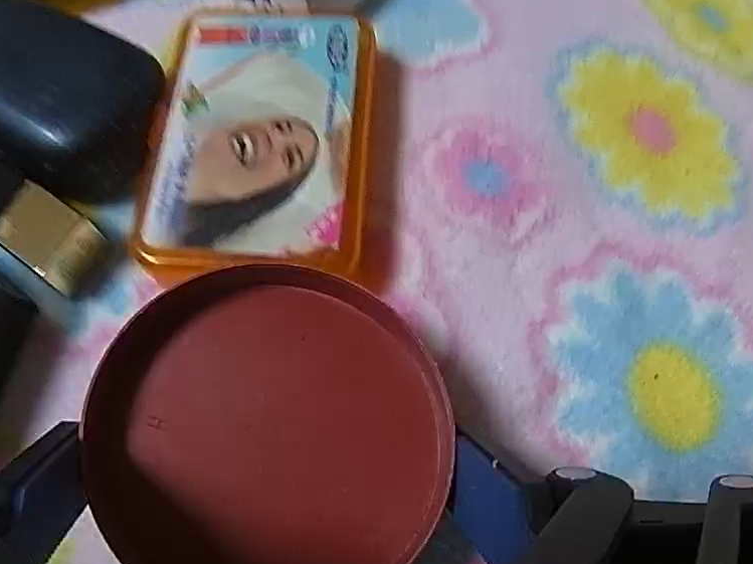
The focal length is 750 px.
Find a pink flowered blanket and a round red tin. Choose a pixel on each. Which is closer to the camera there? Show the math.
Pink flowered blanket: pixel (655, 133), depth ≈ 20.7 cm
Round red tin: pixel (268, 454), depth ≈ 13.1 cm
Depths: 13.1 < 20.7
Closer to the camera: round red tin
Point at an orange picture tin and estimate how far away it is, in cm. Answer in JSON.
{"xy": [263, 143], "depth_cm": 19.3}
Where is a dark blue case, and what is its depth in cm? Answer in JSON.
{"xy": [42, 92], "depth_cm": 20.4}
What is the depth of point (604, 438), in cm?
17.3
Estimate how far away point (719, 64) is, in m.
0.22
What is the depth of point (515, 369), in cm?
18.4
